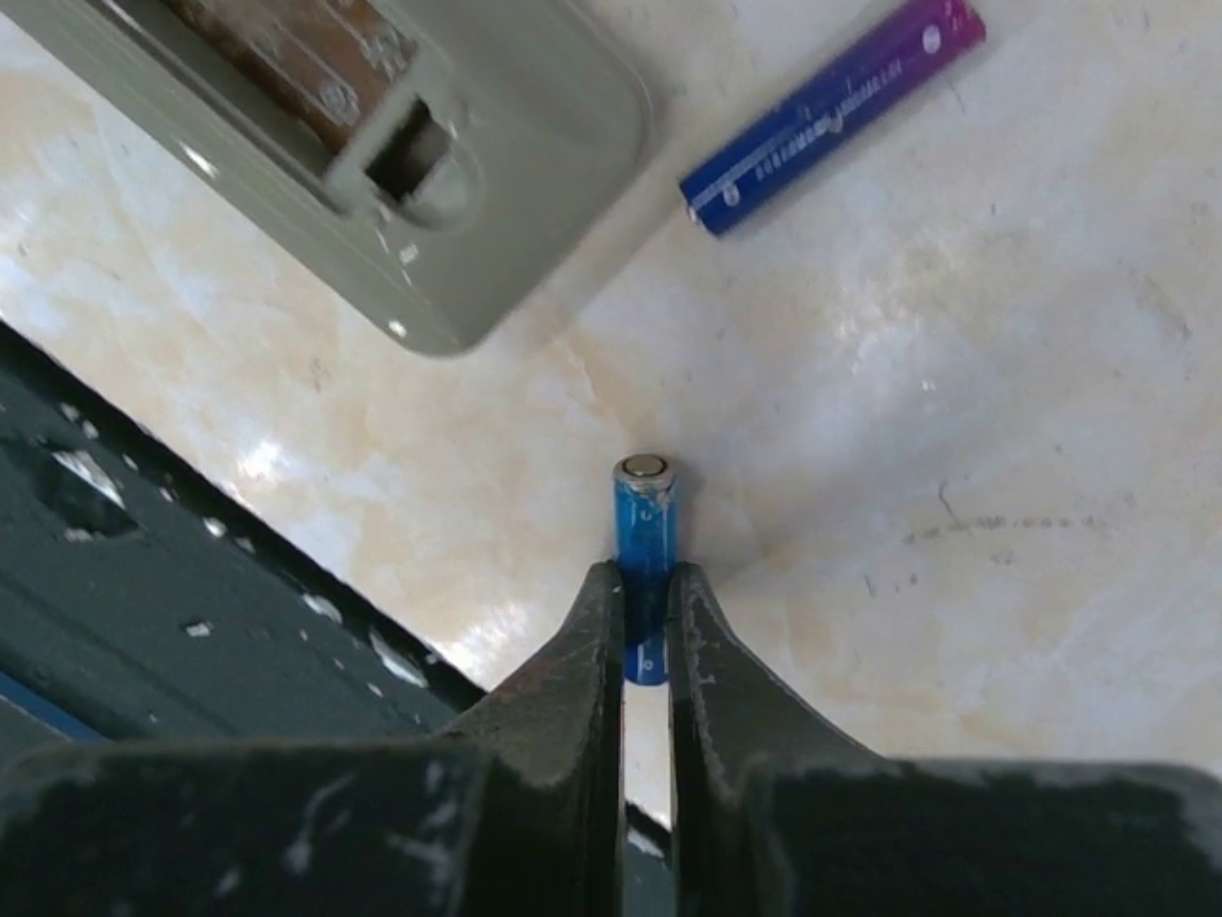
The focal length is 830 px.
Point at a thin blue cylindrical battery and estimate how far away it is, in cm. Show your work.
Pixel: (644, 476)
Endpoints: (643, 455), (652, 684)
Size in pixels = √((652 - 643)² + (684 - 455)²) = 229 px
Actual size ≈ 3.8 cm
Distance = focal length × actual size / size in pixels = 830 × 3.8 / 229 = 13.8 cm
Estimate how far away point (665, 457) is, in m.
0.140
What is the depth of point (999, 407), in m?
0.134
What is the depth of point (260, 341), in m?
0.134
